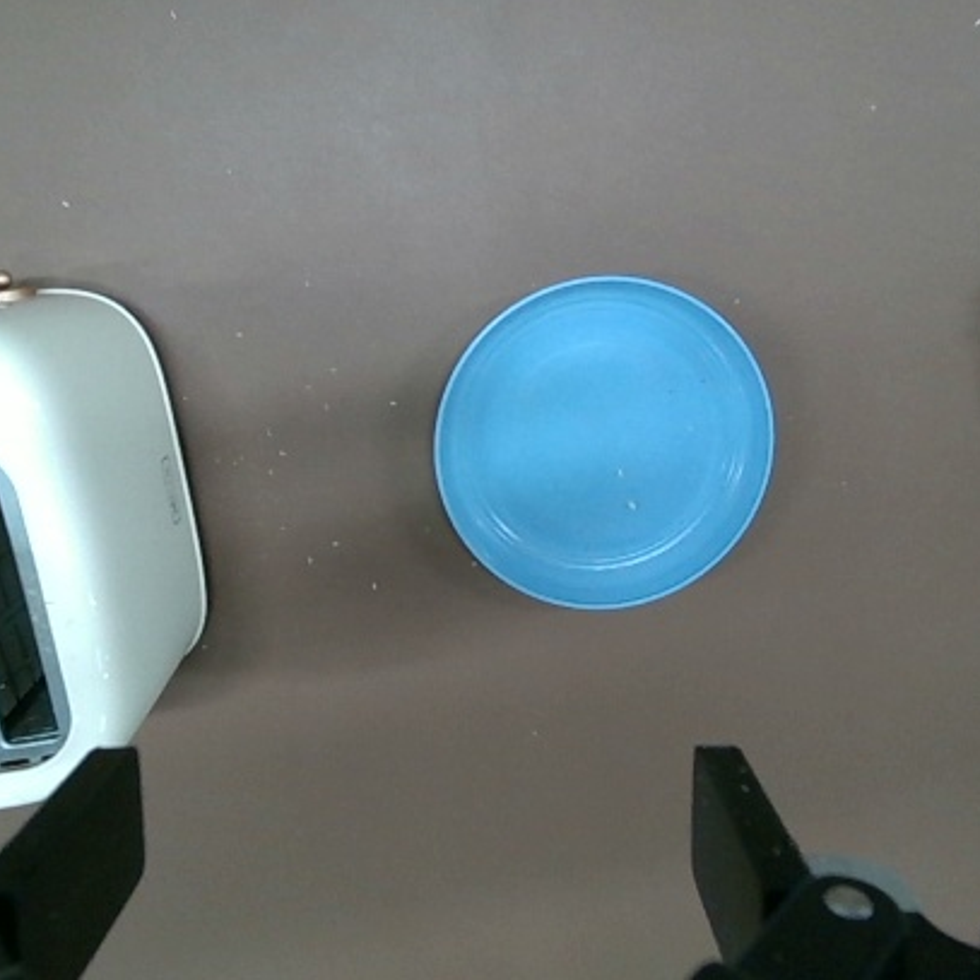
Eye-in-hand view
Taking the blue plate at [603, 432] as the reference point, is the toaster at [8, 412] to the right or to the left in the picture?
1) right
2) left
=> 2
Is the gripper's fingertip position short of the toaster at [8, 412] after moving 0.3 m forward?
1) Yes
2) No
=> 2
